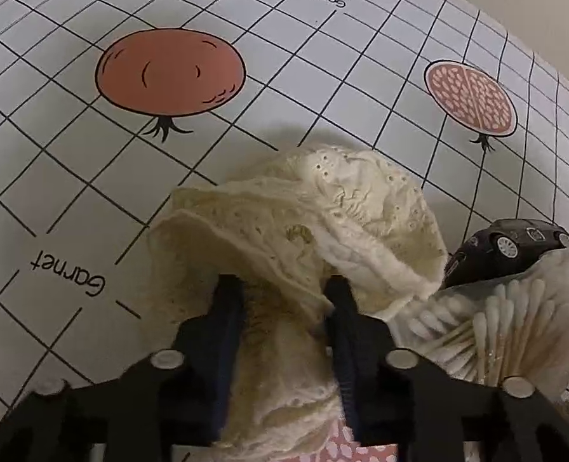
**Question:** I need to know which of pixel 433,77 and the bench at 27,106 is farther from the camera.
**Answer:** pixel 433,77

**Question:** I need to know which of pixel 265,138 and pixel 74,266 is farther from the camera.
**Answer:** pixel 265,138

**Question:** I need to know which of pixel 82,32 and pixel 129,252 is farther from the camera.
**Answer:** pixel 82,32

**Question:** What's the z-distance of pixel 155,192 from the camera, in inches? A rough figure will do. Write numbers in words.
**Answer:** six inches

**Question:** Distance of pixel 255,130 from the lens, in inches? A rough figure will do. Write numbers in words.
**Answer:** seven inches

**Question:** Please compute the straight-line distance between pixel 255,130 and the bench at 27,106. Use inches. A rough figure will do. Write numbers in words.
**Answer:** four inches

